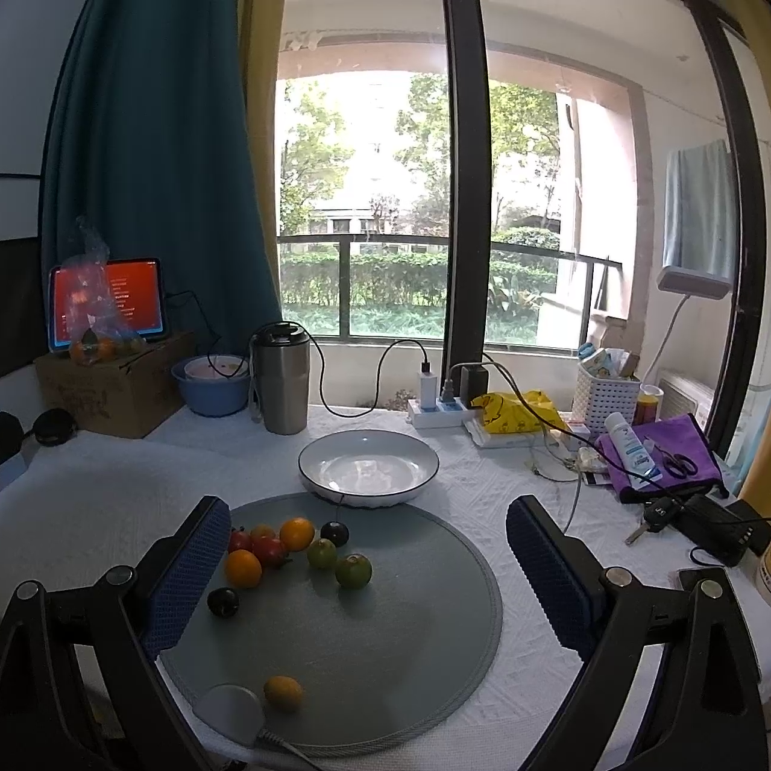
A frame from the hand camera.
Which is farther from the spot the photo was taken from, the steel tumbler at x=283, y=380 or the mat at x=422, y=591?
Probably the steel tumbler.
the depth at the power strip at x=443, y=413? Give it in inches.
It's about 24 in away.
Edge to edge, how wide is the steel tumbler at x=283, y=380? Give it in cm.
Looks like 9 cm.
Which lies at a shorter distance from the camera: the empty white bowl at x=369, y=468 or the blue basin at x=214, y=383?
Going with the empty white bowl.
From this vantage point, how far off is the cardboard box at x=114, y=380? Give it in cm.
About 48 cm from the camera.
